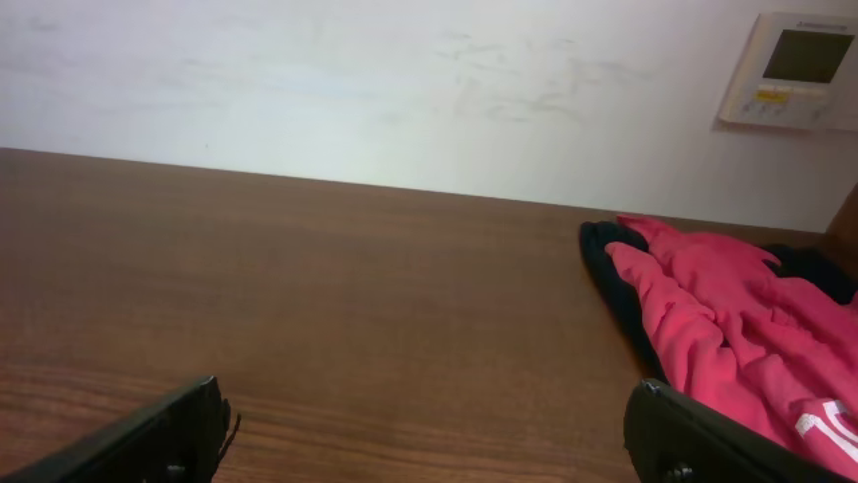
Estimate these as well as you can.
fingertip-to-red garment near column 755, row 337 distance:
0.37 meters
